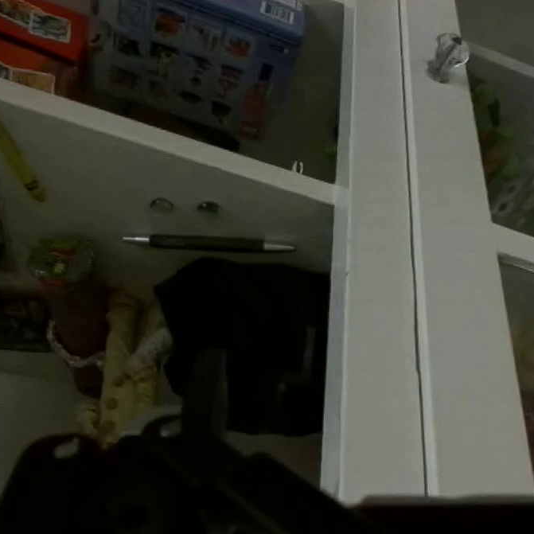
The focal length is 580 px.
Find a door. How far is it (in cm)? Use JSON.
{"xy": [466, 279], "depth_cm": 35.6}
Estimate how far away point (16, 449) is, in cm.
64.3
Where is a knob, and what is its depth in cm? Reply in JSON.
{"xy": [449, 57], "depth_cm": 46.1}
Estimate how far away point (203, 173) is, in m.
0.399
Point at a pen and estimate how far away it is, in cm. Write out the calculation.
Location: (208, 244)
Opposite edges: (122, 240), (295, 247)
Span in pixels = √((295 − 122)² + (247 − 240)²) = 173 px
True span ≈ 13.6 cm
Depth = focal length × true span / span in pixels = 580 × 13.6 / 173 = 45.6 cm
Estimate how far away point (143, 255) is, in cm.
47.9
